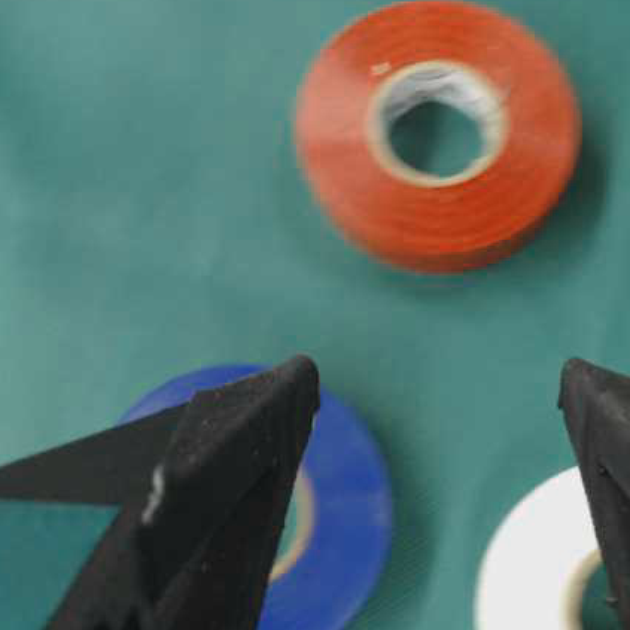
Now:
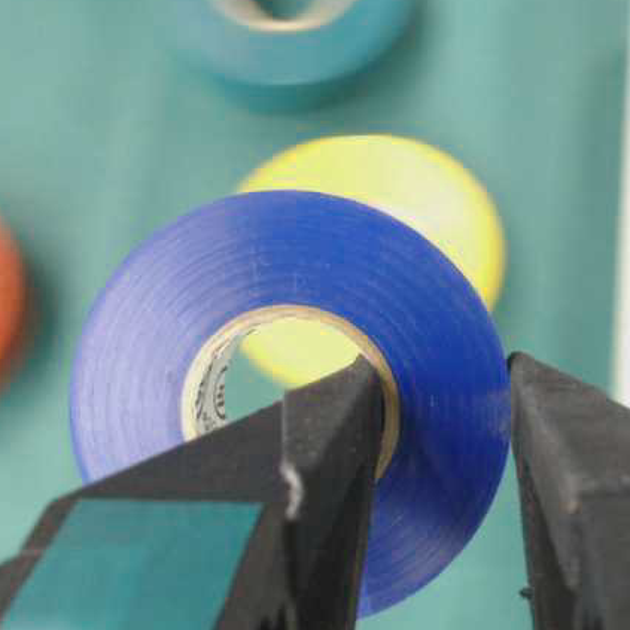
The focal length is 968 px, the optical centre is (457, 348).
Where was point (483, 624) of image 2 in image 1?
out of view
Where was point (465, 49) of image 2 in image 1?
out of view
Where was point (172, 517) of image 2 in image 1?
on the gripper
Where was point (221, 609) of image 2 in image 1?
on the gripper
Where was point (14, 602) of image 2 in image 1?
on the gripper
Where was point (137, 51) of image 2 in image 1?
out of view
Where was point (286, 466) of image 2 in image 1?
on the gripper
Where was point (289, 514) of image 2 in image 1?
on the gripper
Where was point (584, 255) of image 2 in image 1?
out of view
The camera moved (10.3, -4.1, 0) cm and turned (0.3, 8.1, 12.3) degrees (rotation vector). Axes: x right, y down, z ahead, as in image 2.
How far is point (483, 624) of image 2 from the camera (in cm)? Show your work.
Same point in image 1: out of view, so can't triangulate
Estimated depth: about 26.8 cm
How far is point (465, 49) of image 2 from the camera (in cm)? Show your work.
Same point in image 1: out of view, so can't triangulate
Estimated depth: about 31.0 cm
